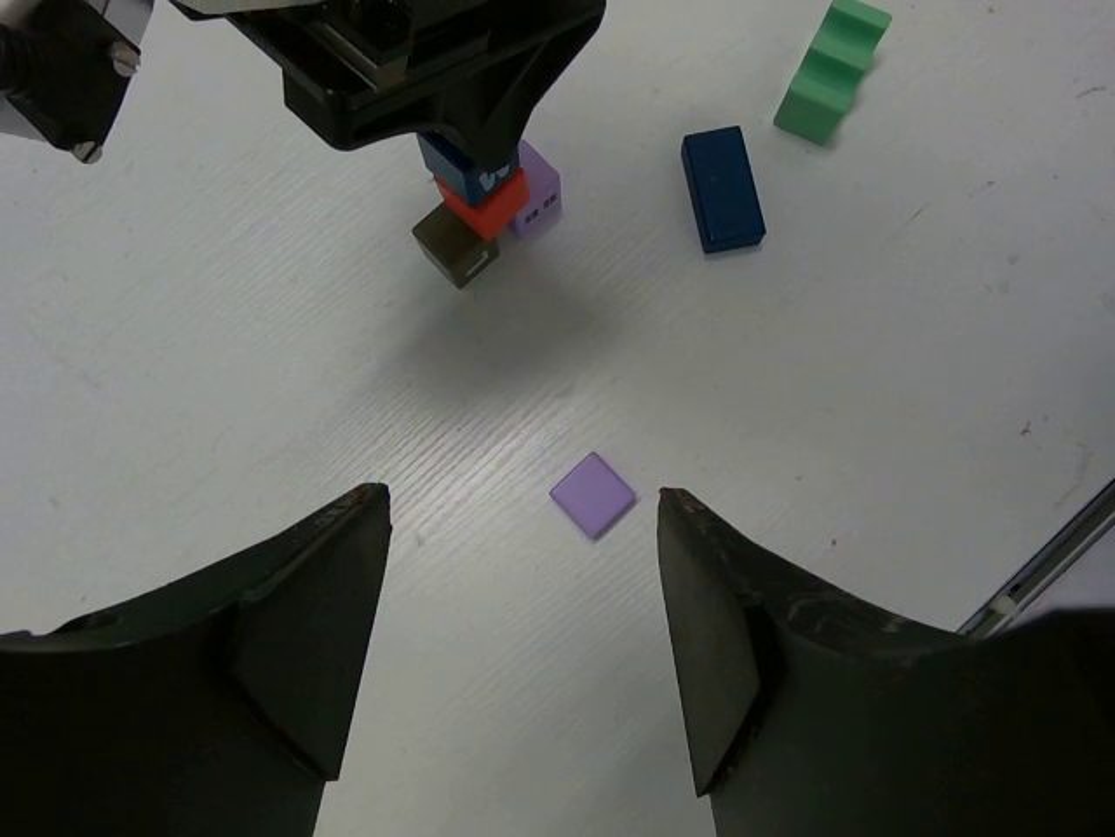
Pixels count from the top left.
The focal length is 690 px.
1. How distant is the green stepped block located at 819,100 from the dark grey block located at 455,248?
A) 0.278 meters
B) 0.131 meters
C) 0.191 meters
C) 0.191 meters
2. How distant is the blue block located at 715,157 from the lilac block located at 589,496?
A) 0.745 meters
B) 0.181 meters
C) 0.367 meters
B) 0.181 meters
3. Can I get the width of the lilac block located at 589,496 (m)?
0.031 meters
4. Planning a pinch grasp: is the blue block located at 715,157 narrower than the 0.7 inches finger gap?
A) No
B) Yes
A) No
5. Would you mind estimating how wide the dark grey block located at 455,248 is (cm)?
2.3 centimeters
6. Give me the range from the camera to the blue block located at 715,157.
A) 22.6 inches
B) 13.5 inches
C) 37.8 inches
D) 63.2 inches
B) 13.5 inches
